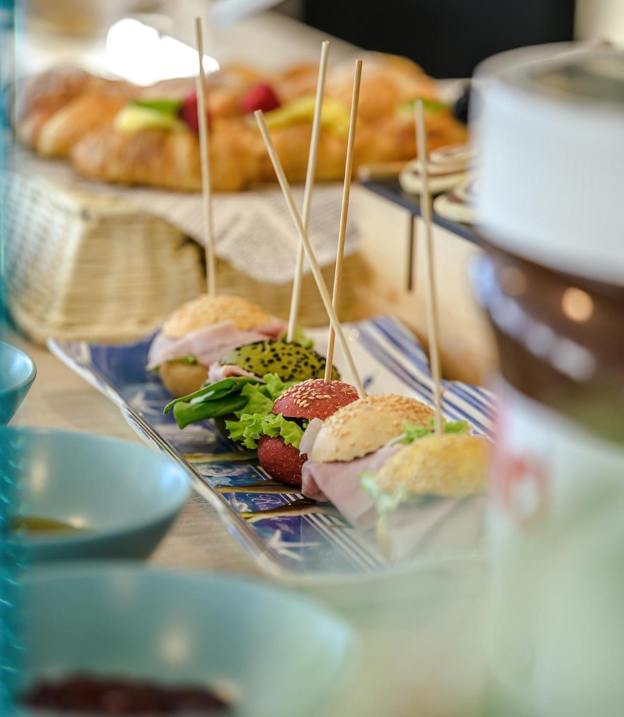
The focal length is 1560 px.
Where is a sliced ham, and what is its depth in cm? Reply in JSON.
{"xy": [209, 342], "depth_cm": 95.4}
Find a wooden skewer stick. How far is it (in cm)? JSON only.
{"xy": [429, 266], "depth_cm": 69.9}
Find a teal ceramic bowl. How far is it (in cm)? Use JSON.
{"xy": [95, 494], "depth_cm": 69.6}
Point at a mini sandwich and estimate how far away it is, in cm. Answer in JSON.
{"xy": [249, 382], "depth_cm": 88.9}
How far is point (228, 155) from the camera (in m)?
1.300
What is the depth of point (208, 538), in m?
0.760
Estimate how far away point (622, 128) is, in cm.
51.9
